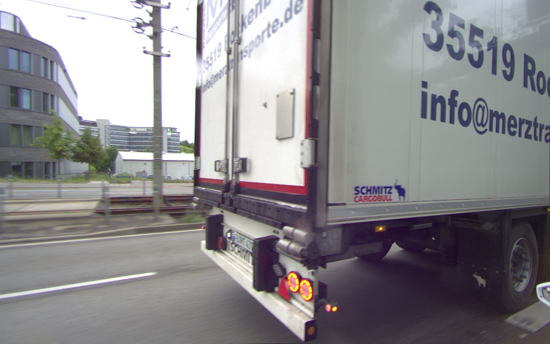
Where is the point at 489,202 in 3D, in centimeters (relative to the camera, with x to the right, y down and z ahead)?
(197, 25, 262)

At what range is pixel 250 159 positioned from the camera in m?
1.25

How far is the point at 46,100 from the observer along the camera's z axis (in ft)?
103

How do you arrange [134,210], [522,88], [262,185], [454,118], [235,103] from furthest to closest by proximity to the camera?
[134,210], [522,88], [454,118], [262,185], [235,103]

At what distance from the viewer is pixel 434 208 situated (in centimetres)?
212

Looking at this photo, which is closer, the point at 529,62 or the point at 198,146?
the point at 198,146

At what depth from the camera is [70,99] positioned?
43685mm

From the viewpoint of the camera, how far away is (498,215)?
8.77ft

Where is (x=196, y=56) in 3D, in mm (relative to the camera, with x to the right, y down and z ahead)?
(-365, -513, 1278)

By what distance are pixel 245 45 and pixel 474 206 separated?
7.85 feet

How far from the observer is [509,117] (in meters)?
2.72

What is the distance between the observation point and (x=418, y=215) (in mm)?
2006

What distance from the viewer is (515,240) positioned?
3.14 m

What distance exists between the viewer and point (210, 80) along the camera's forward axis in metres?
1.27

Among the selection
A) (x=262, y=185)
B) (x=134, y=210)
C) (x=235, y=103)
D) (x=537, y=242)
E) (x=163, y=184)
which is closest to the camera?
(x=163, y=184)

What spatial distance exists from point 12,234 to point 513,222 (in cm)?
872

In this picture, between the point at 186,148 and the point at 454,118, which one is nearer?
the point at 186,148

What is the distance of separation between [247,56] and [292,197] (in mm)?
702

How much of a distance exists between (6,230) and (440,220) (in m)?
8.37

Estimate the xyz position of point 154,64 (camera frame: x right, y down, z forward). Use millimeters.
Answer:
(-531, -458, 1222)

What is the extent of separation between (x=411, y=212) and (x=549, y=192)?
9.01 feet

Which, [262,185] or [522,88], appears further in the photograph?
[522,88]

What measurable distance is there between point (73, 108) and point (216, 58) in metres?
58.5
